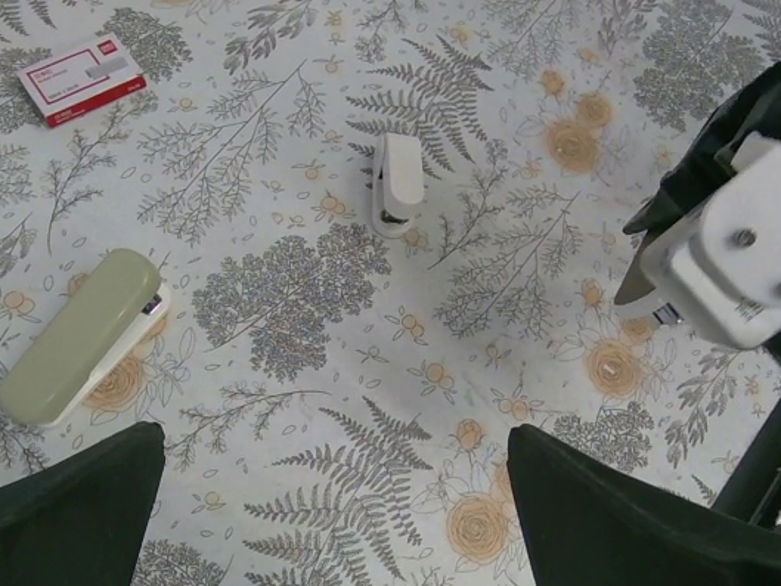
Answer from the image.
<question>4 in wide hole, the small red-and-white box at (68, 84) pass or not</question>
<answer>yes</answer>
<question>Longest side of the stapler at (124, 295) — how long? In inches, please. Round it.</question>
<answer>Roughly 4 in.</answer>
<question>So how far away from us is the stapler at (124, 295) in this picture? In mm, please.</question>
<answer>I'd estimate 295 mm.</answer>
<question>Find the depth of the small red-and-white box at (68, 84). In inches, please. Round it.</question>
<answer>Its depth is about 14 in.</answer>
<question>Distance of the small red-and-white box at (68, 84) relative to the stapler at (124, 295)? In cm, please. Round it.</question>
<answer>17 cm or so.</answer>
